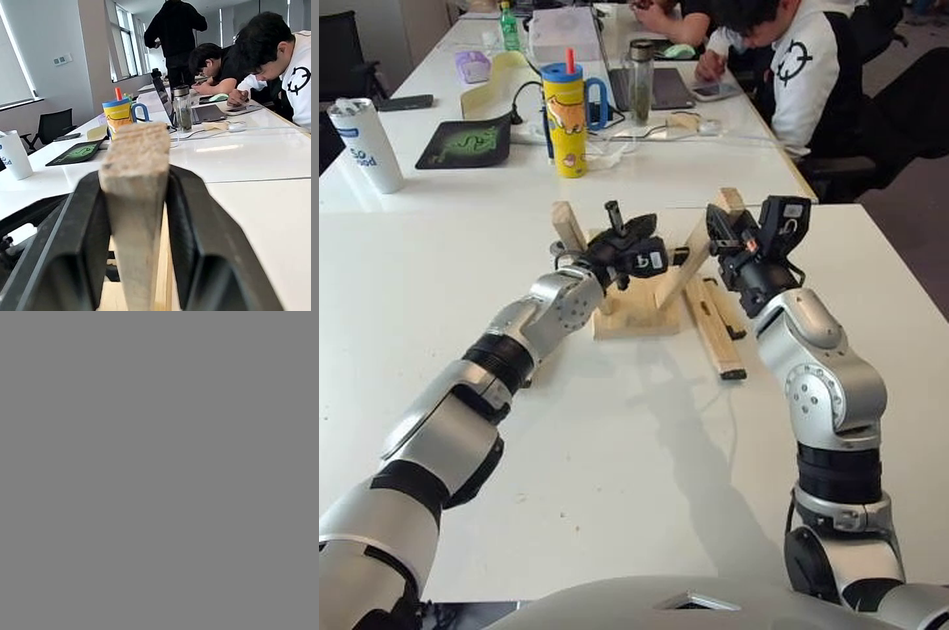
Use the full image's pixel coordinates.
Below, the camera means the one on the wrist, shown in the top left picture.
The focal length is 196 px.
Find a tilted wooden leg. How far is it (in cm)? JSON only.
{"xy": [135, 188], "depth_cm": 7.2}
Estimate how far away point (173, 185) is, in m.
0.075
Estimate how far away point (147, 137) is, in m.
0.084
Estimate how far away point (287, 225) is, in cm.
27.7
